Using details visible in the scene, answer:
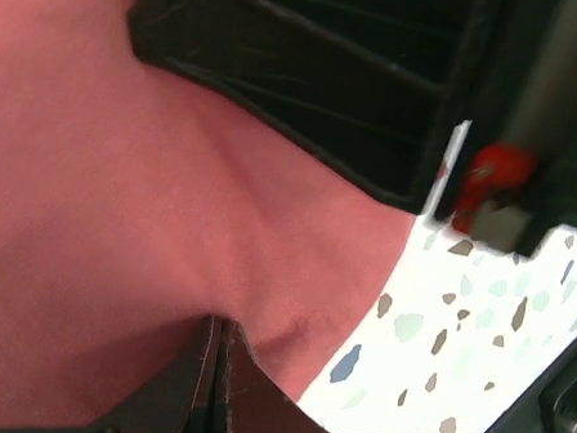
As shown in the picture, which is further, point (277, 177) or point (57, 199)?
point (277, 177)

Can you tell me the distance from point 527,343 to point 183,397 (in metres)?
0.272

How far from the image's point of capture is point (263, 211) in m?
0.151

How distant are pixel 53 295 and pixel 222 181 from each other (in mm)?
55

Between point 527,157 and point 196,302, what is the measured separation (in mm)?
99

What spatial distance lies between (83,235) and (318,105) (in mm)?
67

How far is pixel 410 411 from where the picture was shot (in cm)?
24.8

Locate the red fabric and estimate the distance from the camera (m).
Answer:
(22,190), 0.113 m

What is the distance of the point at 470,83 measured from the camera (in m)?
0.074

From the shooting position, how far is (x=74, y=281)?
125 mm

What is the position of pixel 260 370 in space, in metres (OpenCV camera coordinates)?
(-0.006, 0.031, 0.100)

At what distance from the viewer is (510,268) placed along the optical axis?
10.54 inches

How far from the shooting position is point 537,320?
0.985ft

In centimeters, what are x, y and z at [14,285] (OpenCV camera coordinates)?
(-6.8, 1.7, 11.8)

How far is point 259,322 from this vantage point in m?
0.154

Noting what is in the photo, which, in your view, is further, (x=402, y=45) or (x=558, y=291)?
(x=558, y=291)

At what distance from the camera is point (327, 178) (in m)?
0.154

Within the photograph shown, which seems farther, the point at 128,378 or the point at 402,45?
the point at 128,378
